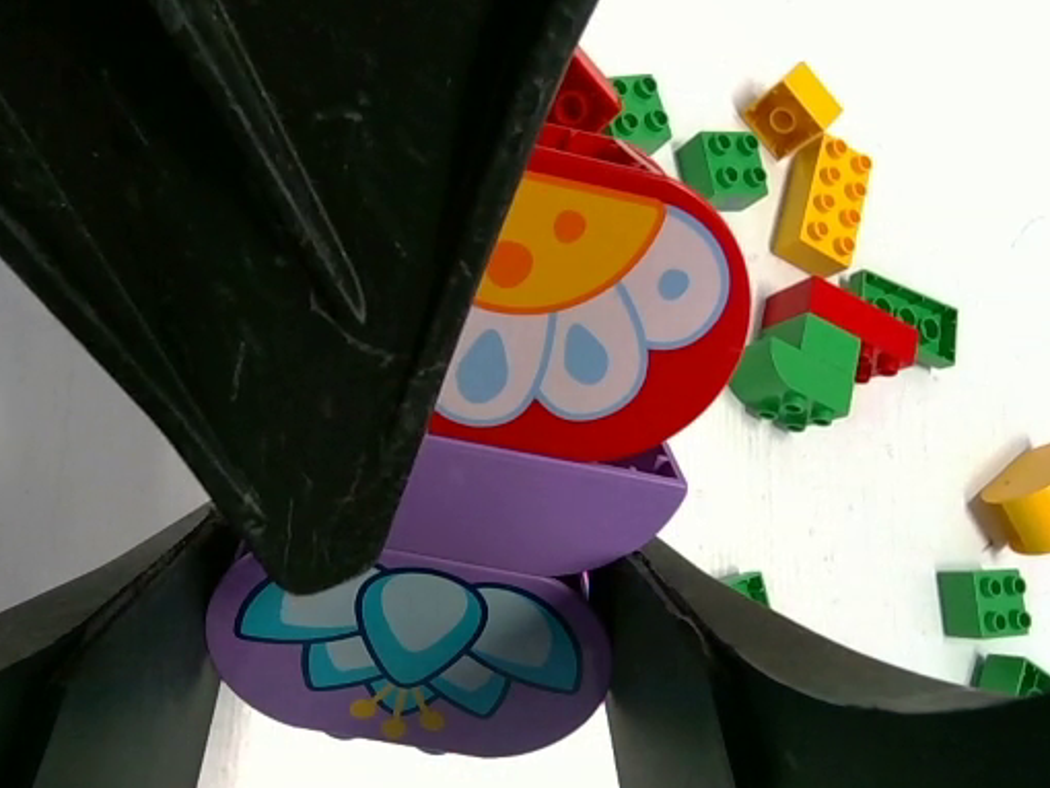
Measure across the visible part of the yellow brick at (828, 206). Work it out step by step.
Real size ≈ 3.7 cm
Endpoints: (786, 195), (861, 215)
Size in pixels = √((861 - 786)² + (215 - 195)²) = 78 px
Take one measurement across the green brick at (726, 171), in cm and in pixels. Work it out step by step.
Real size ≈ 3.8 cm
Endpoints: (680, 171), (764, 171)
Size in pixels = 764 - 680 = 84 px
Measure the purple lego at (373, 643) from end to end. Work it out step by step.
Real size ≈ 6.1 cm
Endpoints: (208, 617), (608, 682)
Size in pixels = √((608 - 208)² + (682 - 617)²) = 405 px
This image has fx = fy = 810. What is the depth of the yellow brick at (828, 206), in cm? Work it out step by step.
Distance = focal length · real size / size in pixels = 810 · 3.7 / 78 = 38.4 cm
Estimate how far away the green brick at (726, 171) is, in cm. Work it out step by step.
Distance = focal length · real size / size in pixels = 810 · 3.8 / 84 = 36.6 cm
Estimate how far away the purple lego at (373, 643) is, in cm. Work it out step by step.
Distance = focal length · real size / size in pixels = 810 · 6.1 / 405 = 12.2 cm
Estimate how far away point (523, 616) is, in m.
0.12
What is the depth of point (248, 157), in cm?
7.4
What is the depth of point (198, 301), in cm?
8.1
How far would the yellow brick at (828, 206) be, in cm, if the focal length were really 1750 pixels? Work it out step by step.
Distance = focal length · real size / size in pixels = 1750 · 3.7 / 78 = 83.0 cm
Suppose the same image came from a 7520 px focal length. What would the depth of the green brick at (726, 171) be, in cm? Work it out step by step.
Distance = focal length · real size / size in pixels = 7520 · 3.8 / 84 = 340.2 cm
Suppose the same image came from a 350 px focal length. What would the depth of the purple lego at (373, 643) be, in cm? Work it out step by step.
Distance = focal length · real size / size in pixels = 350 · 6.1 / 405 = 5.3 cm
